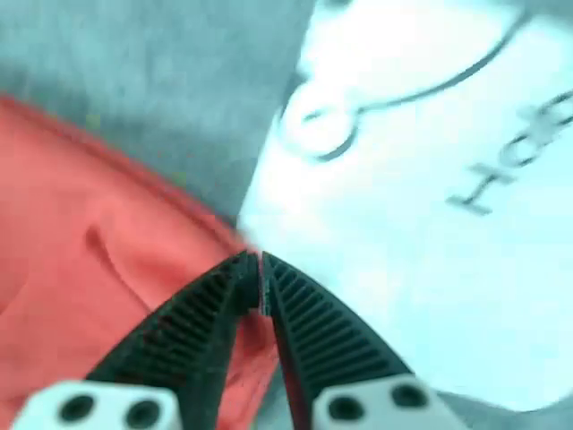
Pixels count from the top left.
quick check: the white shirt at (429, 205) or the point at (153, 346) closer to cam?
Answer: The point at (153, 346)
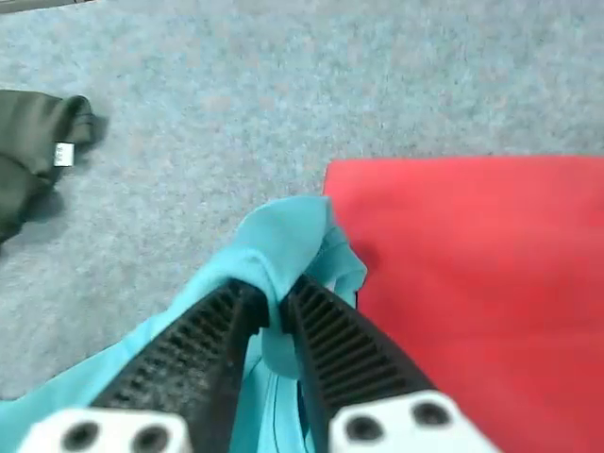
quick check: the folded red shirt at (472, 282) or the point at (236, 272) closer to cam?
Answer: The point at (236, 272)
